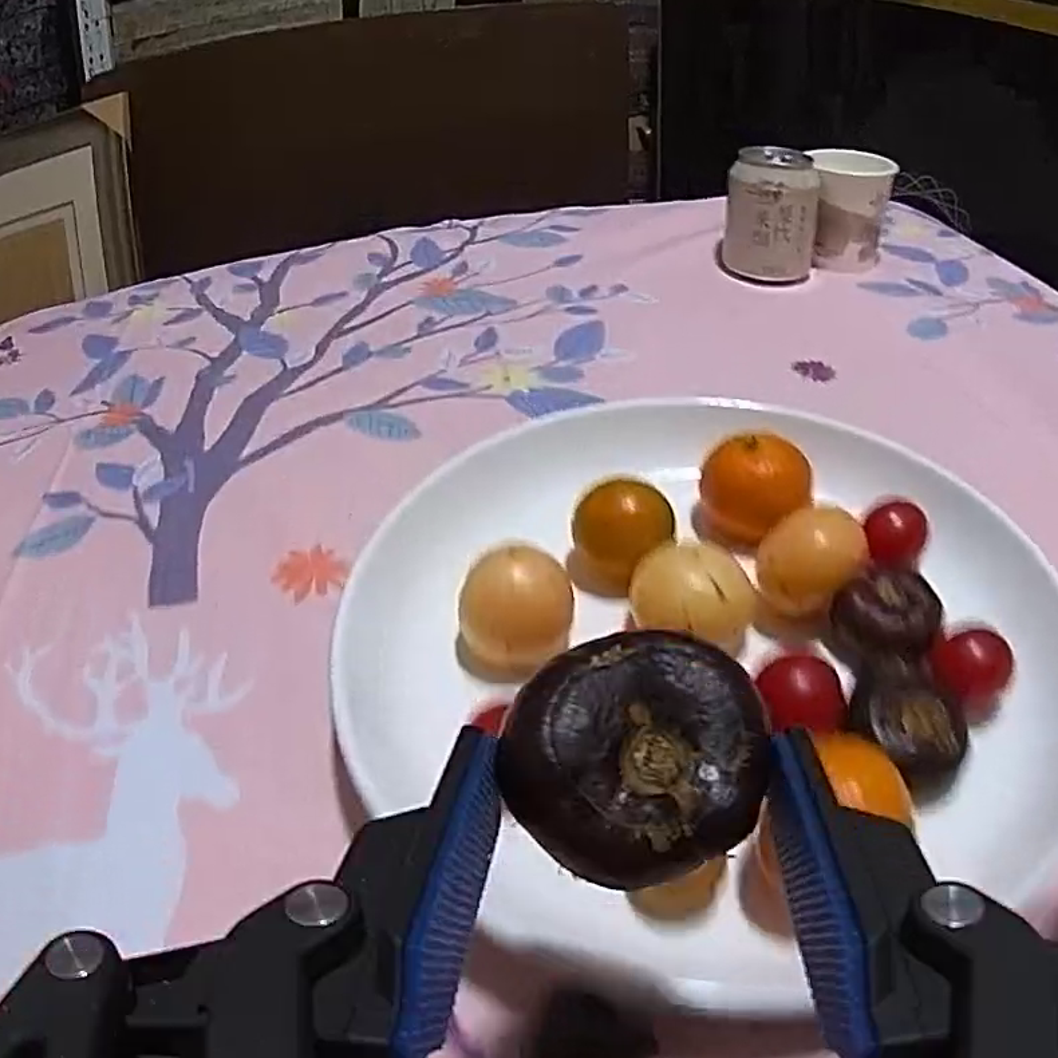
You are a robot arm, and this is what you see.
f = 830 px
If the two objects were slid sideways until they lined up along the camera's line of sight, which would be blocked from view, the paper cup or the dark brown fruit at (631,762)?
the paper cup
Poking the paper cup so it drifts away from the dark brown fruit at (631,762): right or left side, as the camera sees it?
left
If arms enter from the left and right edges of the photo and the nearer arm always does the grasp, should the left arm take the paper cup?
no
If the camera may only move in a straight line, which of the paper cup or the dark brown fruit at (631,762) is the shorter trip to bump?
the dark brown fruit
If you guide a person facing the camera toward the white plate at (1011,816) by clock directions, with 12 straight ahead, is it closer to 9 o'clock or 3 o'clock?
9 o'clock
